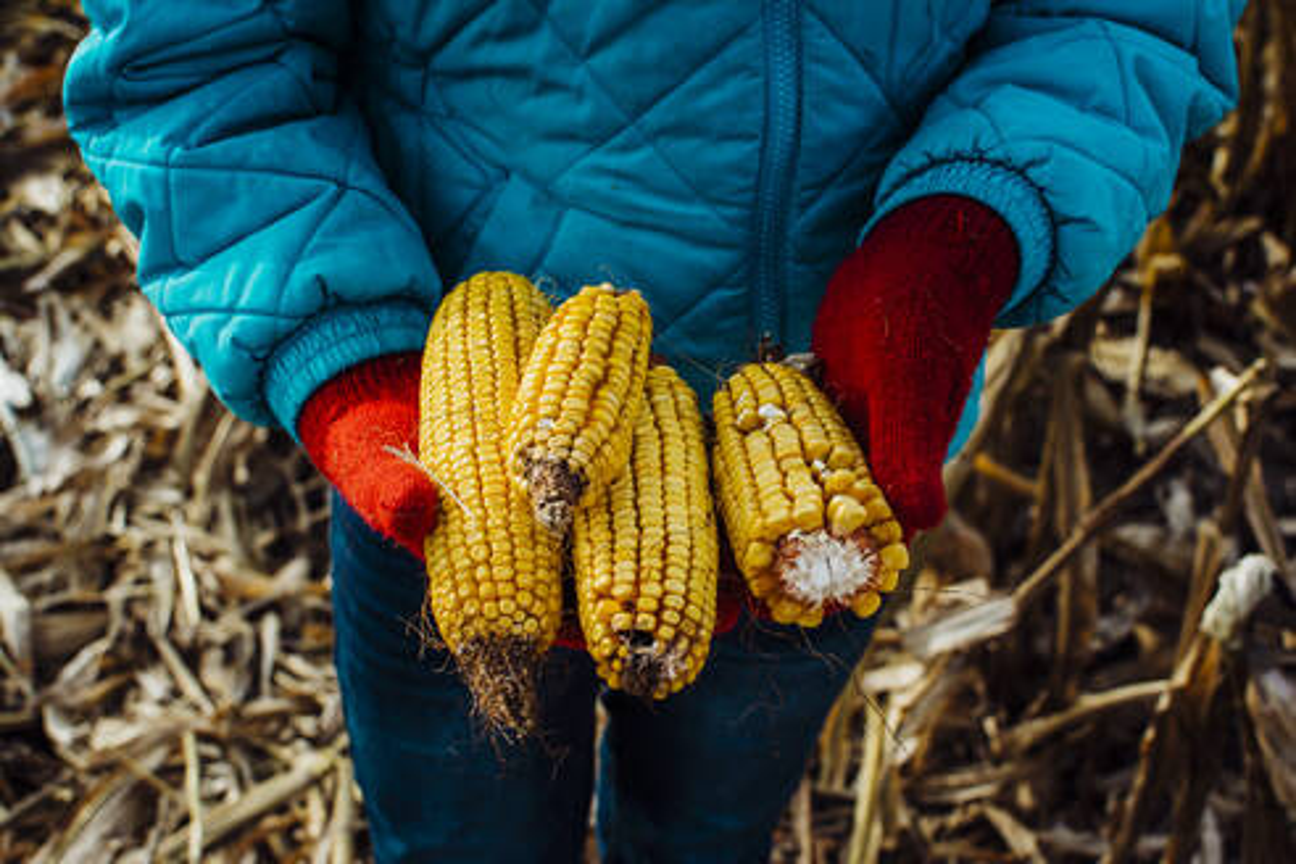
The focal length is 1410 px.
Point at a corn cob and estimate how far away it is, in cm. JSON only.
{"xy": [483, 501], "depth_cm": 59.4}
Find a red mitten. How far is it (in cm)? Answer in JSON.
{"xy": [915, 338], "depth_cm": 60.7}
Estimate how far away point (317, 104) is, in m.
0.694
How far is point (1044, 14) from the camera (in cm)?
71.6
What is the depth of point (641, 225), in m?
0.703
